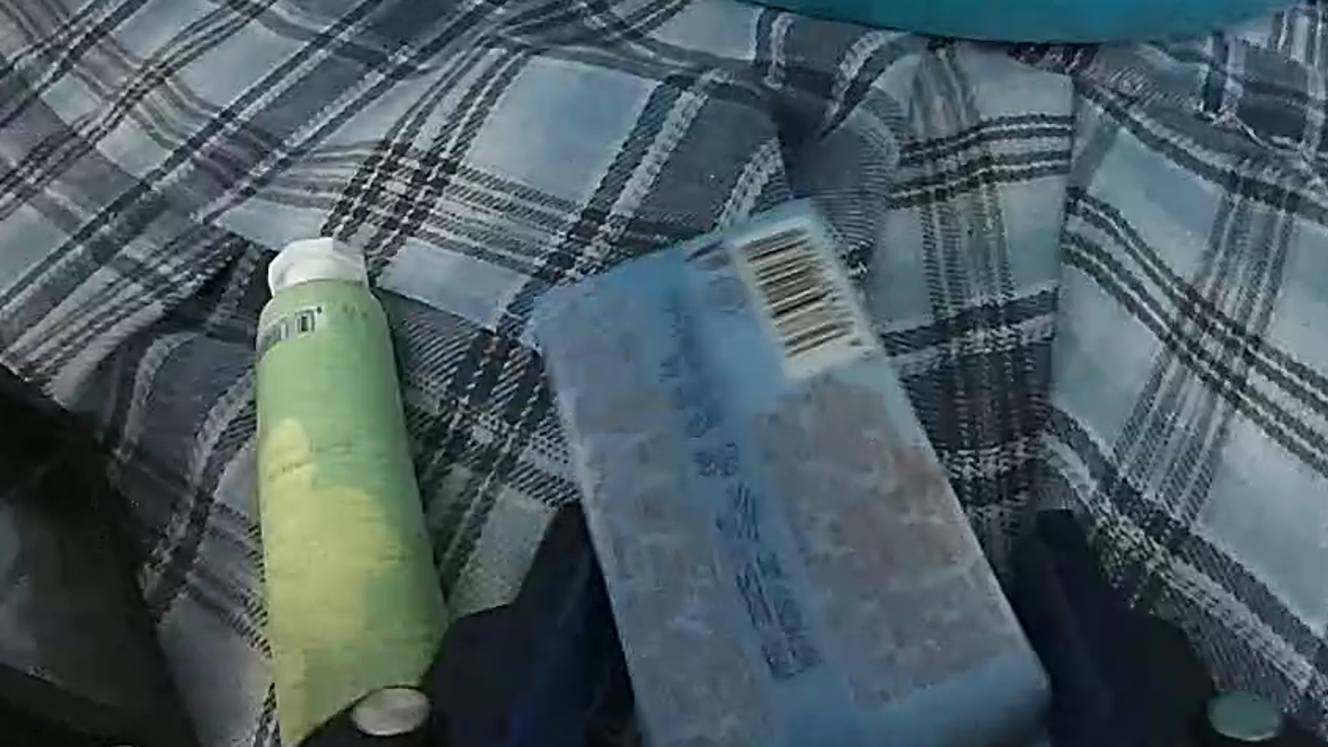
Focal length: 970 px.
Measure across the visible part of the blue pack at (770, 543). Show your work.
True size ≈ 3.9 cm
Edge pixels: (612, 601), (946, 481)
Apparent size = sqrt((946 - 612)^2 + (601 - 481)^2) = 355 px
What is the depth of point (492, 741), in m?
0.07
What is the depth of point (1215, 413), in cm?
14.3
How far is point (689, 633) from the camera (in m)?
0.10
